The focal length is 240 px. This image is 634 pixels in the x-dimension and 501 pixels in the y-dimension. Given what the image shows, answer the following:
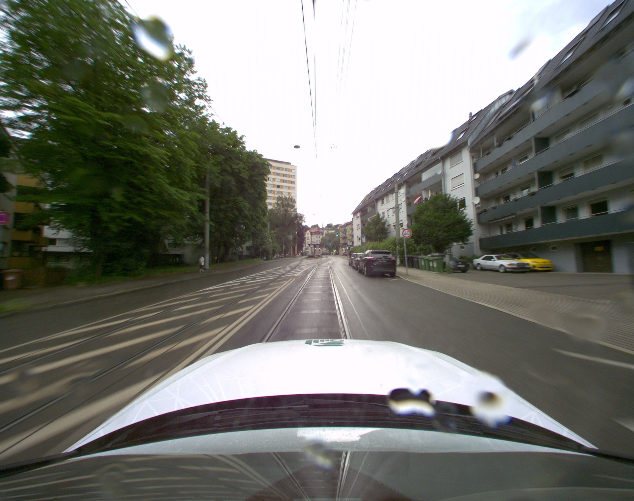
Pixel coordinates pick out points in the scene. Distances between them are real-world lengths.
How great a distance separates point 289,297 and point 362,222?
160 feet

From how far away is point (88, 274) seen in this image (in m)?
13.9

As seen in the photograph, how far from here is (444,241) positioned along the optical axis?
22.4 meters

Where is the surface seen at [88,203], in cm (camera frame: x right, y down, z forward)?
(-1112, -217, 1134)

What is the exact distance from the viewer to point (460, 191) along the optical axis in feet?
89.9

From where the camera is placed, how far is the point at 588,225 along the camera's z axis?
14929 mm

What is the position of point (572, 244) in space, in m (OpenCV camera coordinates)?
(18.21, -0.34, 17.19)

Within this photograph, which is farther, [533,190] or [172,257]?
[172,257]

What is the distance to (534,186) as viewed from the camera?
20.2m

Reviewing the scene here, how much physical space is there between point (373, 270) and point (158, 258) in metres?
37.6

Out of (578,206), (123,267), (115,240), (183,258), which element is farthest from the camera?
(183,258)

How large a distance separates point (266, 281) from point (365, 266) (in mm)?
6184

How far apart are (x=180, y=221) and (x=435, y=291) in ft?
47.6

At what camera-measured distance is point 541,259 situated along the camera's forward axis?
707 inches

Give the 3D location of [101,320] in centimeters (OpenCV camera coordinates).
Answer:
(-554, 177, 599)

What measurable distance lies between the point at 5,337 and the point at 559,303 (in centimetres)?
1299

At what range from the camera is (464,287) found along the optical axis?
32.0 feet

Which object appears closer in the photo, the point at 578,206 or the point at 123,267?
the point at 123,267

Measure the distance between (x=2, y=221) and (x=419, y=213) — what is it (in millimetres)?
26603

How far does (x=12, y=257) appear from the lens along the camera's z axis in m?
23.4

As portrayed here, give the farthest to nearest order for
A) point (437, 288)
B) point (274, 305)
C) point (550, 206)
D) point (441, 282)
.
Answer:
1. point (550, 206)
2. point (441, 282)
3. point (437, 288)
4. point (274, 305)

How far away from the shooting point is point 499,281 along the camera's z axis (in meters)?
11.0

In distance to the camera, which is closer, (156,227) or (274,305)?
(274,305)
